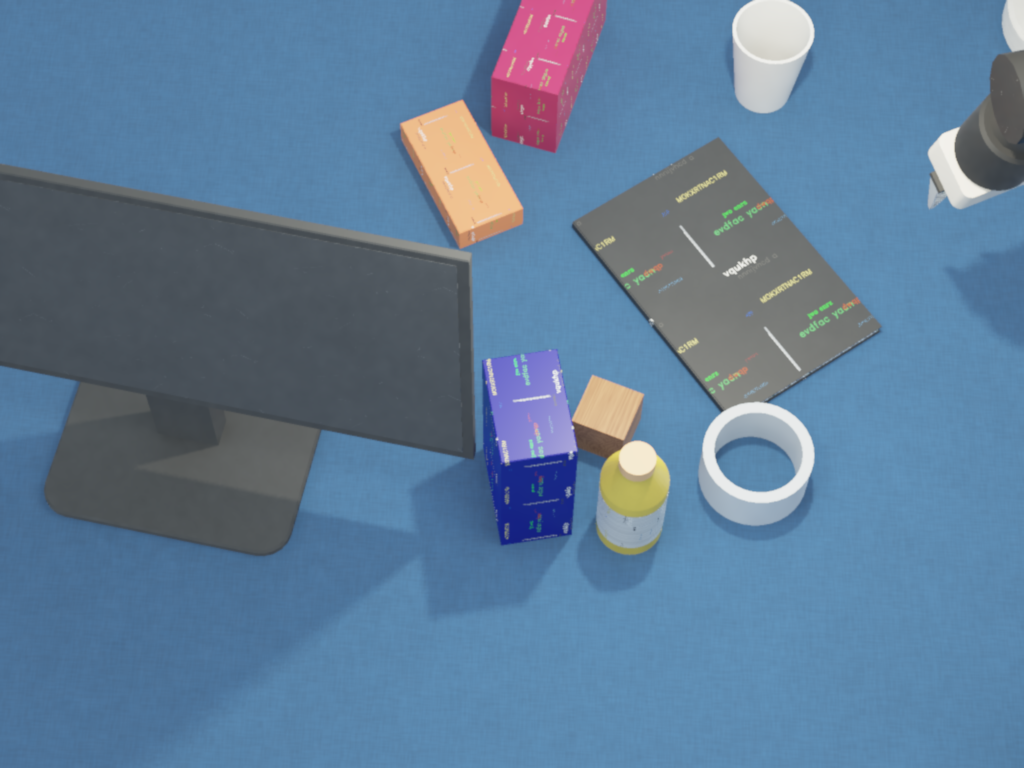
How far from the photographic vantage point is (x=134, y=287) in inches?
64.06

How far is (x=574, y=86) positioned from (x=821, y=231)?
26.9cm

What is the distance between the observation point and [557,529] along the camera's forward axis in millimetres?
1838

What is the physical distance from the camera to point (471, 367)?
1625 millimetres

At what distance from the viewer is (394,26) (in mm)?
2100

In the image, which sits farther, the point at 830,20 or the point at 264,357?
the point at 830,20

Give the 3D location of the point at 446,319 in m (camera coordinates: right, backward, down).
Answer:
(-0.048, -1.565, -0.047)

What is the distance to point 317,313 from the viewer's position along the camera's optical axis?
160.0 centimetres

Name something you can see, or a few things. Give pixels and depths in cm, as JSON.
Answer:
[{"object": "cup", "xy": [773, 43], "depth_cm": 204.5}, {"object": "book", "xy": [726, 278], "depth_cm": 196.0}]

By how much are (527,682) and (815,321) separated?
0.427 metres

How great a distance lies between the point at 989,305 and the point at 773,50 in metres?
0.322

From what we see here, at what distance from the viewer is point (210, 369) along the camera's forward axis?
1.725 metres

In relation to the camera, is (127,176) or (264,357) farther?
(127,176)

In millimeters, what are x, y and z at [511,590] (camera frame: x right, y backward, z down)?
(0, -1831, 176)

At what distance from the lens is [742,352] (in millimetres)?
1926

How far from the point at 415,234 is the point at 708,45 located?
0.353 m

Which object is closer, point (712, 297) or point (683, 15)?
point (712, 297)

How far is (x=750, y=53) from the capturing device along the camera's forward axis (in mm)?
2053
